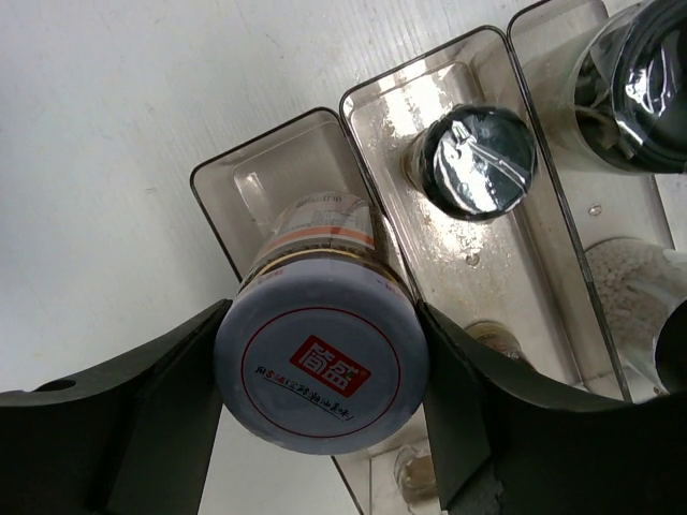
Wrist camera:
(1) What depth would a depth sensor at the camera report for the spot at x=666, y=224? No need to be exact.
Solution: 10 in
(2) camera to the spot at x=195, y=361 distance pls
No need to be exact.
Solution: 4 in
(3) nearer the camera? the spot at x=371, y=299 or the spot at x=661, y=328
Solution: the spot at x=371, y=299
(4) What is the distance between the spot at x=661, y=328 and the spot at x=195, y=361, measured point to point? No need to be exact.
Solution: 7 in
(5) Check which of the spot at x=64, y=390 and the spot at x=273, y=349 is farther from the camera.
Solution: the spot at x=273, y=349
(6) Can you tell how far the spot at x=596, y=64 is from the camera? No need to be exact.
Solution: 6 in
